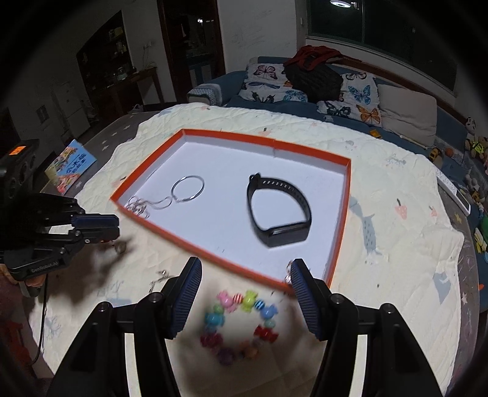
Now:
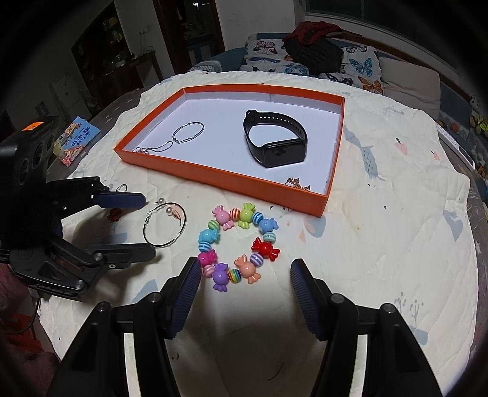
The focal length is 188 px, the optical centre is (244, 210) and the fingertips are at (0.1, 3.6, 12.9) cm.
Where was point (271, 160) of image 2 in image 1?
[274, 241]
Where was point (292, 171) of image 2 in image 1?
[294, 251]
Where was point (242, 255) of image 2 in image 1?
[245, 340]
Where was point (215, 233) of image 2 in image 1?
[220, 317]
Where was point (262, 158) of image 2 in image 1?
[265, 238]
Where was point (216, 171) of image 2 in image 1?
[219, 259]
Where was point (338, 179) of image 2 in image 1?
[337, 260]
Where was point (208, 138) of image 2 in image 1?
[209, 200]
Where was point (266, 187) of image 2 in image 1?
[269, 281]
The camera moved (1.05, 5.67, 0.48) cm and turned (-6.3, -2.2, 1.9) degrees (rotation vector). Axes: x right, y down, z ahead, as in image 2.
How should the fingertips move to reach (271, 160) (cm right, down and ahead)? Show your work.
Same point in image 1: (274, 241)
Lens distortion: small
Corrected for the turn = (274, 241) rotated by (6.3, 2.2, -1.9) degrees = (282, 219)
Parallax in y = 219 − 160 = 59 px
Pixels from centre = 219 − 210 = 9 px
Depth = (focal length × move down − pixels from centre × move ahead) / parallax = (188 × 5.67 − 9 × 0.48) / 59 = (1065.96 − 4.32) / 59 = 1061.64 / 59 = 18.0 cm
Right of the camera ≈ 2.7 cm
Down from the camera ≈ -5.0 cm
Offset = (right, down, depth) − fingertips = (2.7, -5.0, 18.0) − (0.1, 3.6, 12.9) = (2.6, -8.6, 5.1) cm
Between the fingers? no
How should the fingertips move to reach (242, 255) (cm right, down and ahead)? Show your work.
Same point in image 1: (245, 340)
Lens distortion: too large to triangulate
Depth by eye ≈ 13.6 cm
Right of the camera = (x − centre x) × depth / focal length = (242 − 244) × 13.6 / 188 = -0.1 cm
Down from the camera = (y − centre y) × depth / focal length = (255 − 210) × 13.6 / 188 = 3.3 cm
Offset = (right, down, depth) − fingertips = (-0.1, 3.3, 13.6) − (0.1, 3.6, 12.9) = (-0.2, -0.3, 0.7) cm
Between the fingers? maybe
